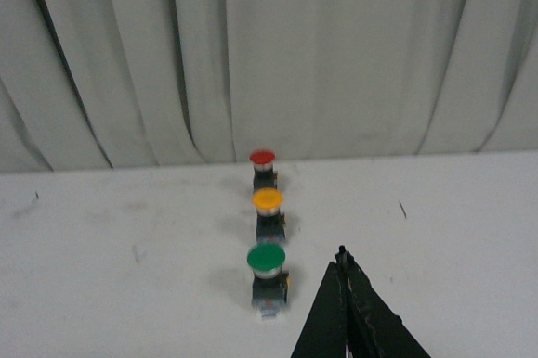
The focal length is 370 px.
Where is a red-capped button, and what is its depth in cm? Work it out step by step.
Location: (261, 156)
Endpoints: (250, 157), (274, 157)
Apparent size = 274 − 250 = 24 px
True size ≈ 3.6 cm
Depth = focal length × true size / apparent size = 370 × 3.6 / 24 = 55.5 cm
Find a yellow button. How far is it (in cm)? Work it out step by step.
Location: (268, 198)
Endpoints: (253, 198), (282, 198)
Apparent size = 282 − 253 = 29 px
True size ≈ 3.5 cm
Depth = focal length × true size / apparent size = 370 × 3.5 / 29 = 44.7 cm
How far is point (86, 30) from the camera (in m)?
0.520
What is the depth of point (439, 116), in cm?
62.3
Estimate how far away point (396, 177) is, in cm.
63.1
